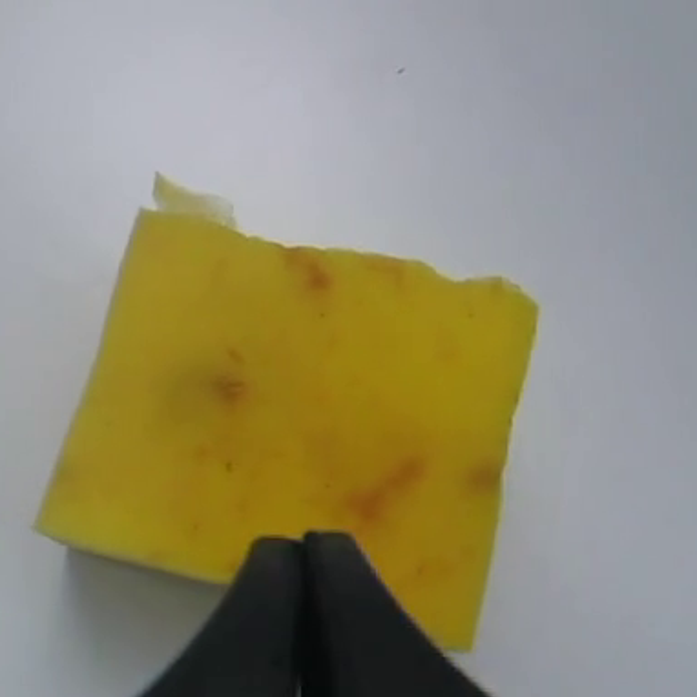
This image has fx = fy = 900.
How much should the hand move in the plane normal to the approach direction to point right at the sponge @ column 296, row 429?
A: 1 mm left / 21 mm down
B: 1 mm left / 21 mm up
A
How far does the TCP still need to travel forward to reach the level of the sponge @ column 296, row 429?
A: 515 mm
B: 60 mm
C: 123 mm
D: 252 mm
C
